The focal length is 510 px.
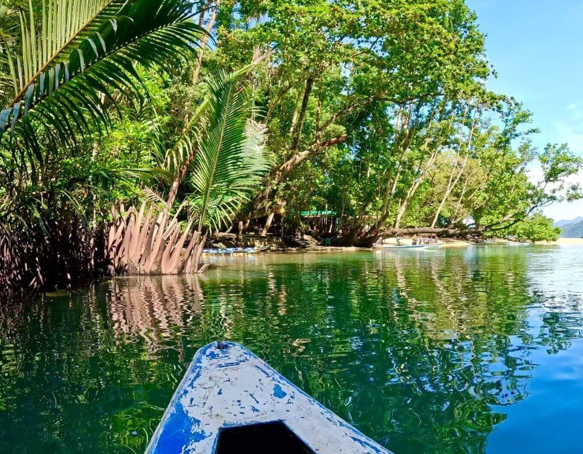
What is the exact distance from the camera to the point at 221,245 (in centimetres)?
2502

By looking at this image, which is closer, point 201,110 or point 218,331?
point 218,331

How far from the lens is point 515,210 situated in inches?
1389

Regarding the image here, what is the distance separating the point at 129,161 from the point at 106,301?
321cm

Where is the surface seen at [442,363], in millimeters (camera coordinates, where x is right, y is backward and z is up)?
(1405, -4651, -1270)

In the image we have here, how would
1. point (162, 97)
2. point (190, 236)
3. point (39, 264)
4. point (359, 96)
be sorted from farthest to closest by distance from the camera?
point (359, 96), point (190, 236), point (162, 97), point (39, 264)

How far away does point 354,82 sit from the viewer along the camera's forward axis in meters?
24.6

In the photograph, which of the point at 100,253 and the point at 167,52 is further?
the point at 100,253

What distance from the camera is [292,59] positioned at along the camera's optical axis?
20413mm

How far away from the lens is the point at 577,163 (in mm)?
31212

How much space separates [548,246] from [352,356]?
43.6 metres

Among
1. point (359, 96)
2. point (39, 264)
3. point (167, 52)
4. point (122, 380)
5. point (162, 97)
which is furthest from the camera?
point (359, 96)

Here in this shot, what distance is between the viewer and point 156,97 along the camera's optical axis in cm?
1078

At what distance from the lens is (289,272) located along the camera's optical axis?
573 inches

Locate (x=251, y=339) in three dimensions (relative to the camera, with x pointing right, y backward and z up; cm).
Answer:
(-45, -569, -127)

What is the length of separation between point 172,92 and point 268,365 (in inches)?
587

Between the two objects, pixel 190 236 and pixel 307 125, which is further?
pixel 307 125

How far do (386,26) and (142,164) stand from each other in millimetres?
13096

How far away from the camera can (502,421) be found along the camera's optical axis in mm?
3288

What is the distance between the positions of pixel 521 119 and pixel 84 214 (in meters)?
27.2

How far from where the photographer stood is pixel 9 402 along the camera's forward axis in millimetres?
3811

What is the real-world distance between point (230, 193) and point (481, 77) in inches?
718

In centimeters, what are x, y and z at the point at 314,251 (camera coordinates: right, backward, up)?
(126, -2771, -136)
